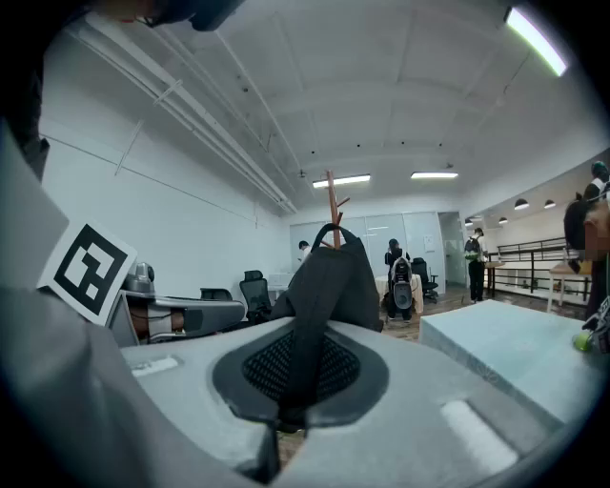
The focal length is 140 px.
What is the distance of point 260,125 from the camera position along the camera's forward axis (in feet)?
7.124

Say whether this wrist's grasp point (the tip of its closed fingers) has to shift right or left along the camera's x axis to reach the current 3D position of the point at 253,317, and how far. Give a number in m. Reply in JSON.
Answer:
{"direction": "left", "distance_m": 0.696}

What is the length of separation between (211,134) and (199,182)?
2.235 feet

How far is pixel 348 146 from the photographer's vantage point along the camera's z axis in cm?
289.0

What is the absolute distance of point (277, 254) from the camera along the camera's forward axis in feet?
12.080

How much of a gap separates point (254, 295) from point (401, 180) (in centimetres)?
486.9

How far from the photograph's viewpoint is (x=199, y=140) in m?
1.582

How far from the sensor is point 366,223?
382.2 centimetres

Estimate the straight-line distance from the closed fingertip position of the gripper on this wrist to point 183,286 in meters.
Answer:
1.965

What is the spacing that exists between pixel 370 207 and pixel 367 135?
1.895 m

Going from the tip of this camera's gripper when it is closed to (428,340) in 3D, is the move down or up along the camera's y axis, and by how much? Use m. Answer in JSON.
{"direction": "down", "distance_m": 0.633}

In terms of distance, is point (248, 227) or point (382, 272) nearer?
point (248, 227)

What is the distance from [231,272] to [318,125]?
10.243ft

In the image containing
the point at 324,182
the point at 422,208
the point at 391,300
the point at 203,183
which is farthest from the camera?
the point at 422,208

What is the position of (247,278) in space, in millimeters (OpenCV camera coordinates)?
(-968, 562, 2196)

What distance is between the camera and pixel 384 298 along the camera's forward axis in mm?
2909

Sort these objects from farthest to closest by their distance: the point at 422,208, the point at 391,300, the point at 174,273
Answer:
1. the point at 422,208
2. the point at 391,300
3. the point at 174,273

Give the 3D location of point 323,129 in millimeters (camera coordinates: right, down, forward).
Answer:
(325, -2300, 2427)

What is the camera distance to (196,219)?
1.629 meters

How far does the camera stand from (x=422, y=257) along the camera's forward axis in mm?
3429

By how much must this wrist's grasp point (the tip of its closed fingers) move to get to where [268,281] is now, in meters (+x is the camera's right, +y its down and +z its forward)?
(-0.844, 0.770, 2.928)

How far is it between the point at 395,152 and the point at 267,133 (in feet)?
9.650

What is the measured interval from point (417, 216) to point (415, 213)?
12.0 cm

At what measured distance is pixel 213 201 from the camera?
191.6 cm

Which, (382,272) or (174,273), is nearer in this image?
(174,273)

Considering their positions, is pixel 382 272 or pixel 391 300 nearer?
pixel 391 300

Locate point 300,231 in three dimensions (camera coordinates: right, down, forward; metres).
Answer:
(-0.192, -0.377, 4.176)
